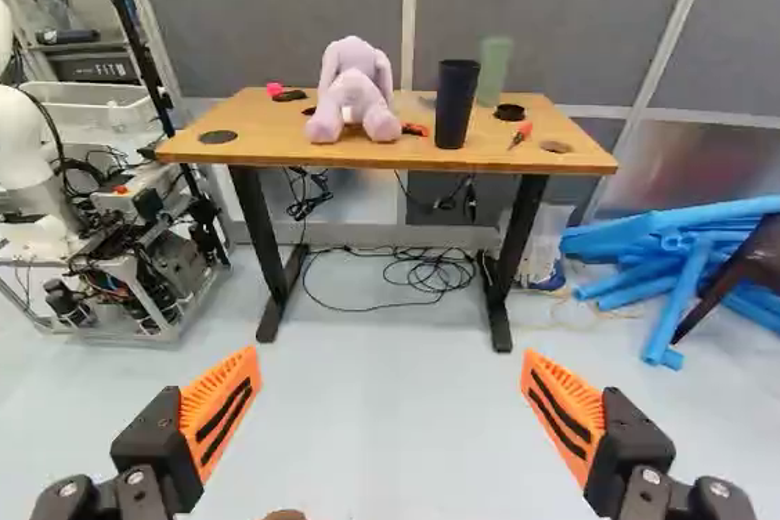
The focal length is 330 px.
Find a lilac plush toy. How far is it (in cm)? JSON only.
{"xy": [357, 71], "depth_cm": 73.9}
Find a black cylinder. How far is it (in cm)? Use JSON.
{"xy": [458, 73], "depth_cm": 68.6}
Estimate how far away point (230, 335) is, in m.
1.237
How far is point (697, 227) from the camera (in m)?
1.168
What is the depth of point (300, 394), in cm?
106.8
